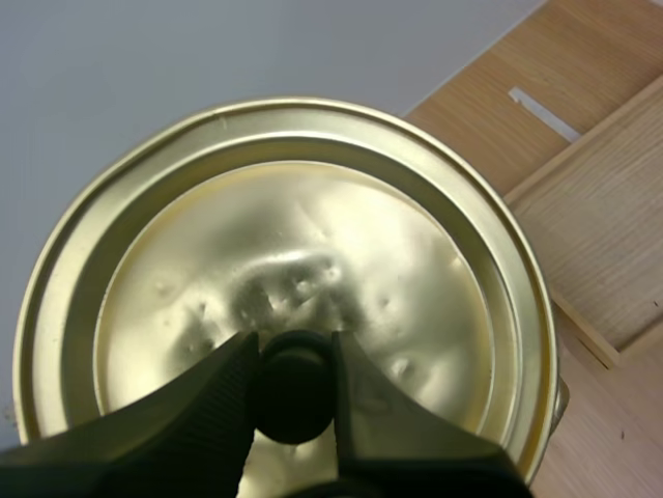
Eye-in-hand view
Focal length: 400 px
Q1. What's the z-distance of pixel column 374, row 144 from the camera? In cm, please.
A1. ~13.4cm

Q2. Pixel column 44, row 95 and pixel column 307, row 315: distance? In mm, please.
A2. ~204mm

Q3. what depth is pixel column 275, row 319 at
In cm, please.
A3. ~14.1cm

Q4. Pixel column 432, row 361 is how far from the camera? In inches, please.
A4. ~5.5in

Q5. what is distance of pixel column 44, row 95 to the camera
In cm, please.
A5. ~22.1cm

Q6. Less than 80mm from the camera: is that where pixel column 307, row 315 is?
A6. no

